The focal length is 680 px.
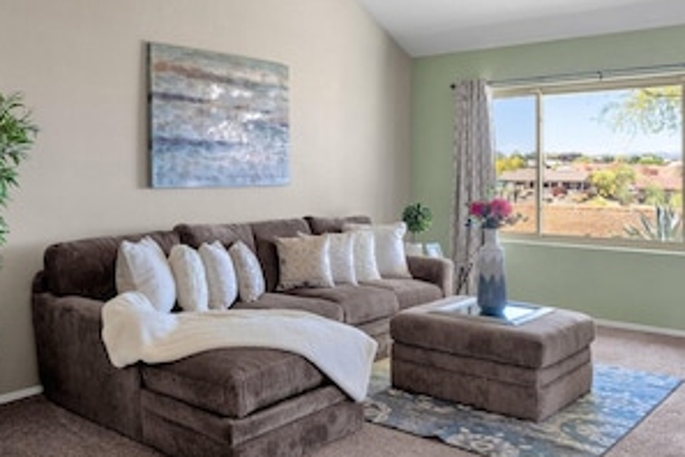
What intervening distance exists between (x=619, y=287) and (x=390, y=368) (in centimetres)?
278

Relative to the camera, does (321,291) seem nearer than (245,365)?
No

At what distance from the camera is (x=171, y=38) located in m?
4.58

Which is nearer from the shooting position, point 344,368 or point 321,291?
point 344,368

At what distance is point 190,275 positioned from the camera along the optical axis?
4009 millimetres

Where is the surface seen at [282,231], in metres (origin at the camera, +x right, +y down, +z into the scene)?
(-0.49, 0.02, 5.28)

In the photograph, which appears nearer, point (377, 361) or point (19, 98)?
point (19, 98)

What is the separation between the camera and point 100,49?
411 cm

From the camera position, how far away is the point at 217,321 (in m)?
3.19

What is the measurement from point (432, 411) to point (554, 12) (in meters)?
3.88

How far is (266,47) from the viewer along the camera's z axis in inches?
213

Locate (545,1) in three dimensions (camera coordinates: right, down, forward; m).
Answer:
(1.64, -1.92, 6.01)

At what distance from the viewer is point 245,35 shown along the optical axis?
5202 millimetres

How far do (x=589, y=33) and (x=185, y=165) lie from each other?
375cm

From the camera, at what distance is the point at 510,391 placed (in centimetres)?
388

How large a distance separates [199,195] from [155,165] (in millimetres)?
499

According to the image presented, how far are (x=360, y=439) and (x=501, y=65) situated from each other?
4365mm

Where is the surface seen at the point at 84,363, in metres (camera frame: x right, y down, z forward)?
(-1.34, 0.70, 3.41)

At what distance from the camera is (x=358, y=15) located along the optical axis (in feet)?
21.3

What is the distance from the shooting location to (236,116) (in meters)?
5.10

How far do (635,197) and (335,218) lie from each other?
8.17 feet

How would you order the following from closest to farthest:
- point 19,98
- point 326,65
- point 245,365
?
point 245,365
point 19,98
point 326,65

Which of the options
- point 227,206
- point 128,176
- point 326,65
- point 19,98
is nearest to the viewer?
point 19,98
